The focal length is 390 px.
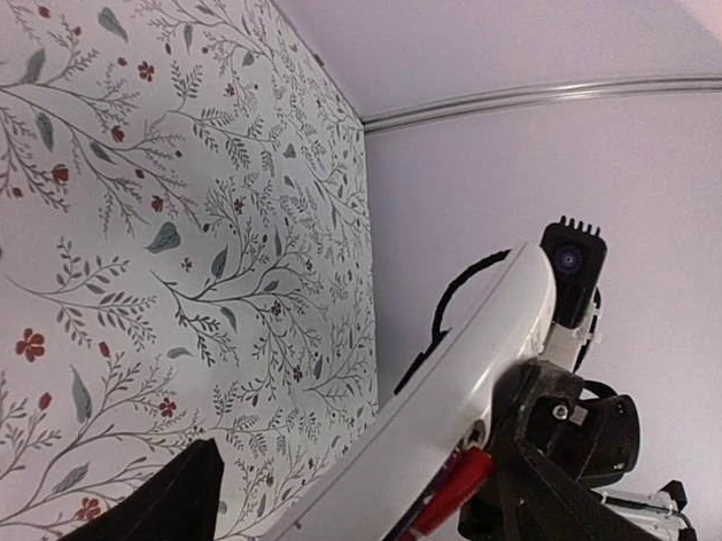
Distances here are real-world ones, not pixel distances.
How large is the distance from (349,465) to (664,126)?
0.87m

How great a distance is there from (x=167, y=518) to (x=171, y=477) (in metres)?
0.01

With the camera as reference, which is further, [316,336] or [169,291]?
[316,336]

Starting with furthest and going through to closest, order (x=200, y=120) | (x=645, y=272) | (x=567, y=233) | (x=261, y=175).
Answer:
(x=645, y=272), (x=261, y=175), (x=200, y=120), (x=567, y=233)

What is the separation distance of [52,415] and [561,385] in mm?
236

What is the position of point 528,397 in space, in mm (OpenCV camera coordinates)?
(46, 35, 97)

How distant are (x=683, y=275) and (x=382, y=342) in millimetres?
578

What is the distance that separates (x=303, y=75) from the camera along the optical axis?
19.30 inches

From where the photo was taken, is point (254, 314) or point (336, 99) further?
point (336, 99)

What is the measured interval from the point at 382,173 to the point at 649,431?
712 mm

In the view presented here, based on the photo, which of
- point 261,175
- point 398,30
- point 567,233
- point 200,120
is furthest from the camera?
point 398,30

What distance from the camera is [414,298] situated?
705mm

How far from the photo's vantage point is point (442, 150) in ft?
2.44

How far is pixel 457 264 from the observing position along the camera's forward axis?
0.69 m

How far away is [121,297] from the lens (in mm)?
206

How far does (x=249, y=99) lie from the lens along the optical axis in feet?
1.18

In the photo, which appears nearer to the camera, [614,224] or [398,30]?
[398,30]

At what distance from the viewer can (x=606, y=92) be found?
0.63 meters

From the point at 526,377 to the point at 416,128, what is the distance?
749 millimetres

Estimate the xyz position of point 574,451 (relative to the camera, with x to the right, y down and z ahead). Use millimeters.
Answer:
(98, 83, 149)

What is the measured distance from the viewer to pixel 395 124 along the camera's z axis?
77.4 centimetres

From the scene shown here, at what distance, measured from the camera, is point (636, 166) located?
0.60 meters

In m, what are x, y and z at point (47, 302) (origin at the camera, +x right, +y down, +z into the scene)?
(-0.162, 0.017, 0.158)
